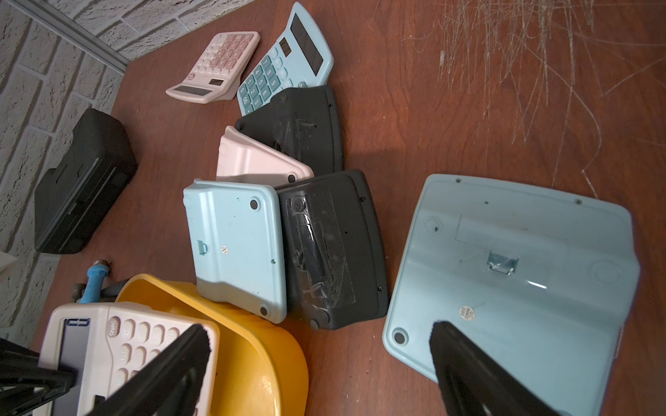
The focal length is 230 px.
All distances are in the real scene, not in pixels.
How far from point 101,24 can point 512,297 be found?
0.91 meters

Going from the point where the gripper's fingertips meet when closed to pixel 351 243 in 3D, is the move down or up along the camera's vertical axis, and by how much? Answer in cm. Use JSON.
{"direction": "up", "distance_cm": 2.1}

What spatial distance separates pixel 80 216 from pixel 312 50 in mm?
509

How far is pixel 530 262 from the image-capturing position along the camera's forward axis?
147 millimetres

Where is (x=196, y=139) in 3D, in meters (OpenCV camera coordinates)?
(-0.206, -0.100, 0.387)

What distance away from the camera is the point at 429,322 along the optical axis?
172 mm

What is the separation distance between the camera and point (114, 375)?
21.6 cm

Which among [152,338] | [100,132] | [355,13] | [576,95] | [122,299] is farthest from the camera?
[100,132]

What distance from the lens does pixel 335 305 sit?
0.604 ft

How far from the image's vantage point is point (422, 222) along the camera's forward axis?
0.17 m

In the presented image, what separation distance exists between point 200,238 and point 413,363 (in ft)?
0.70

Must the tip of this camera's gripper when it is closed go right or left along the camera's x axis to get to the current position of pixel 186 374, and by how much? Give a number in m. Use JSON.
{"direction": "left", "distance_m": 0.045}

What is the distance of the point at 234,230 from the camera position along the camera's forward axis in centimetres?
21.4

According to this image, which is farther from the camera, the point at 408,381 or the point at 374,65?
the point at 374,65

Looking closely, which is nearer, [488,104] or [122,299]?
[488,104]

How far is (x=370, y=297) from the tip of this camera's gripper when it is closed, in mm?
104

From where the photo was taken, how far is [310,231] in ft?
0.60

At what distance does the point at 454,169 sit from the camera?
0.20 meters

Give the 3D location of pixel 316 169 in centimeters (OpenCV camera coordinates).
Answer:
(-0.5, -3.3, 23.5)

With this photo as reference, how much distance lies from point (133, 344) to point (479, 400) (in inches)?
10.82

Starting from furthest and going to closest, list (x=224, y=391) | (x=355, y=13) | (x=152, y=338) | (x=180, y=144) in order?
(x=180, y=144) → (x=355, y=13) → (x=224, y=391) → (x=152, y=338)

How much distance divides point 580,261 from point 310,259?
0.17 metres

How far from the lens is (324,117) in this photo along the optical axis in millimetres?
246

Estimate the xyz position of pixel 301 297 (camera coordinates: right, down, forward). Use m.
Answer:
(-0.017, 0.075, 0.201)

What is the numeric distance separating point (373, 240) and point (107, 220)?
0.54 metres

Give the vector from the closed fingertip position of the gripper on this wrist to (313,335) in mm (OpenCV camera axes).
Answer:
(-8, 66, 127)

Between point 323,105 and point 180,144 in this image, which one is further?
point 180,144
